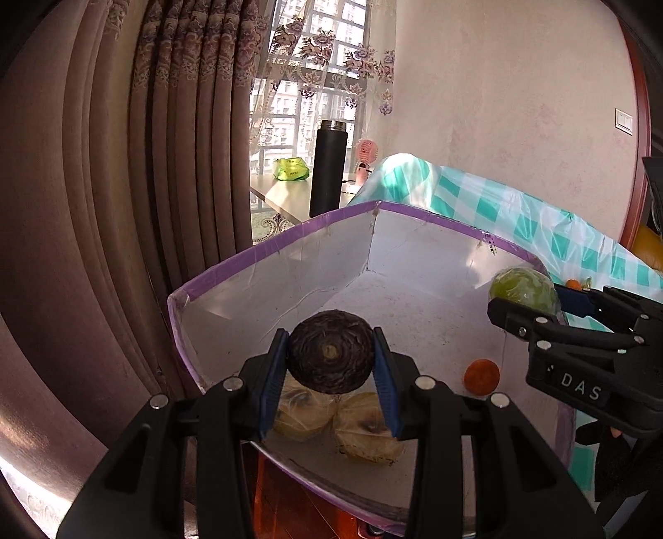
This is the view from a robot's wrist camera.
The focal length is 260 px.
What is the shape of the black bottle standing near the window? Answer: The bottle is a tall, upright cylinder.
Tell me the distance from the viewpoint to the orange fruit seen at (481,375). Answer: 204 millimeters.
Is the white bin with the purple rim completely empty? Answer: No, there are several items lying inside the bin.
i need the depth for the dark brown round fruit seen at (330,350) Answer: 107 millimeters.
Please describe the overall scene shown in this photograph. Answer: The photograph shows an indoor space in which a gripper holds a dark, round object above a white bin with a purple rim. Brown curtains hang at the left beside a bright window with a sheer floral curtain, and a green-and-white checked cloth lies to the right. A second black gripper is visible at the right, holding a green item in clear wrapping.
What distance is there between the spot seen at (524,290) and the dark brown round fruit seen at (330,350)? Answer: 126 millimeters.
